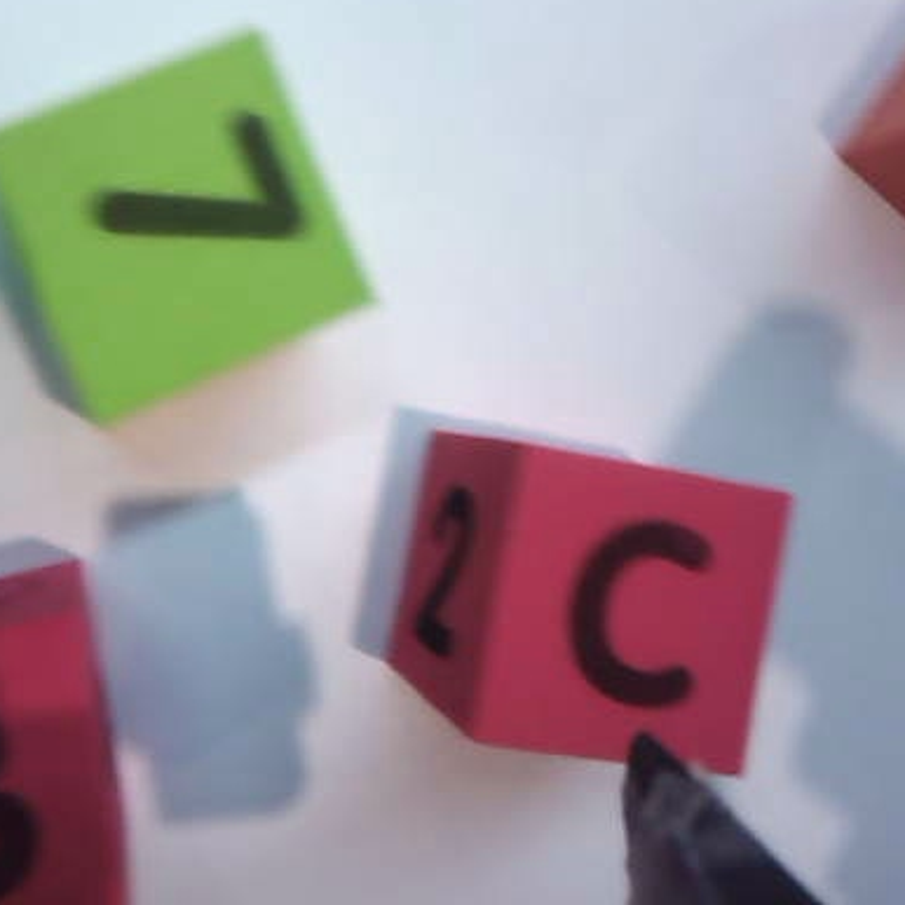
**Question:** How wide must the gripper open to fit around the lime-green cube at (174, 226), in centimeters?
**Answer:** 4.8cm

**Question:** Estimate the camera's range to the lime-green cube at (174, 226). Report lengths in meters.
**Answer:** 0.166m

